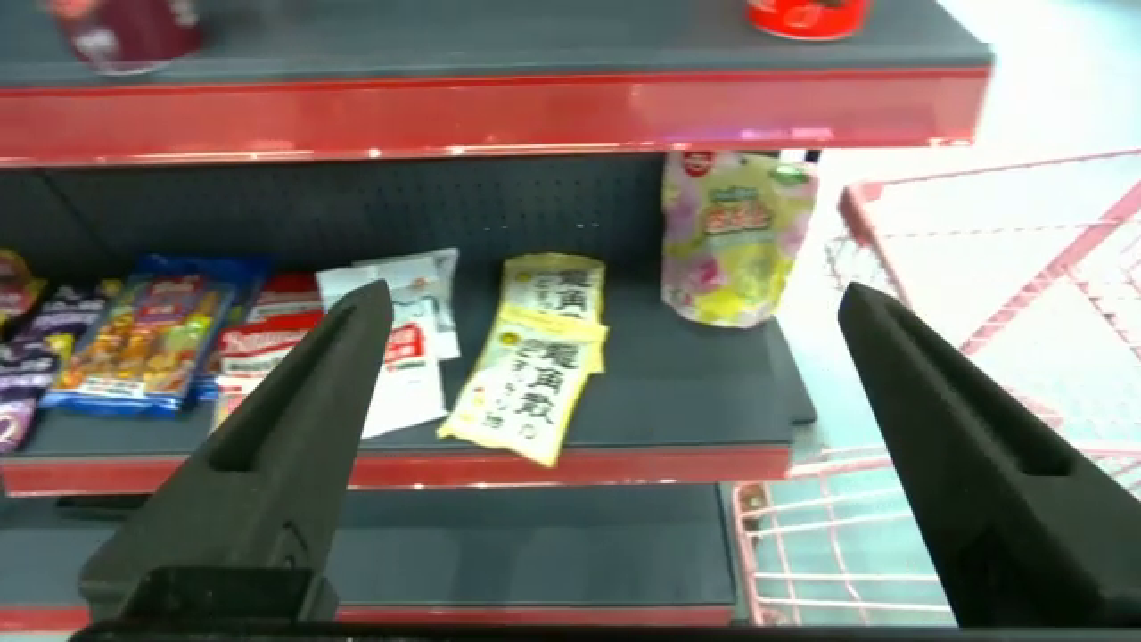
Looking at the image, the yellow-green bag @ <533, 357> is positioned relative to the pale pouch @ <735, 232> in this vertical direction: down.
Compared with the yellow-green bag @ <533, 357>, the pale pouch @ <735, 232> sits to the right in the photo.
